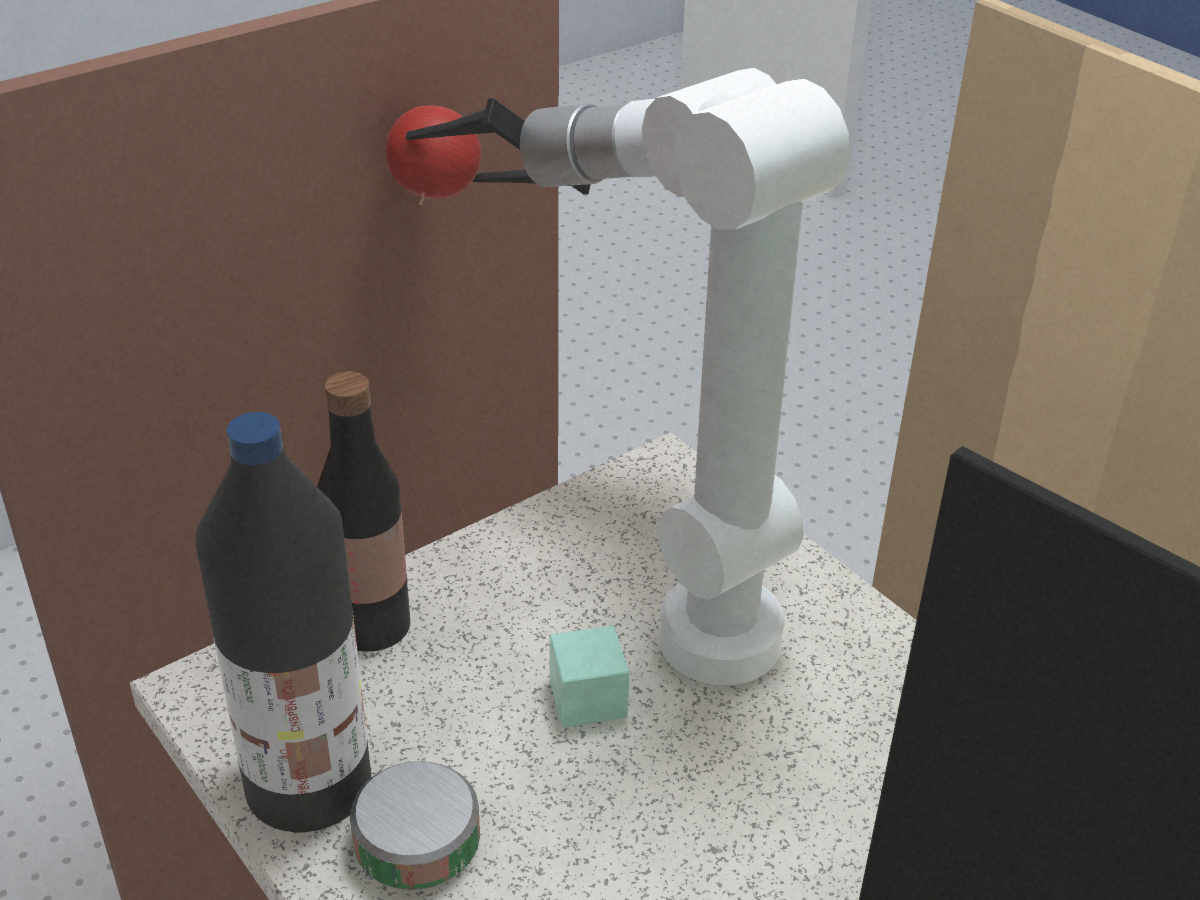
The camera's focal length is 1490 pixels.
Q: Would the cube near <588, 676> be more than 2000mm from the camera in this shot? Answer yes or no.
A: no
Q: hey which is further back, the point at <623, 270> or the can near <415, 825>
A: point at <623, 270>
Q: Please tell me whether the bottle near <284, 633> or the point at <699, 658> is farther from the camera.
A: point at <699, 658>
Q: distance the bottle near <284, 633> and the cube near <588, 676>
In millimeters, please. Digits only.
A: 251
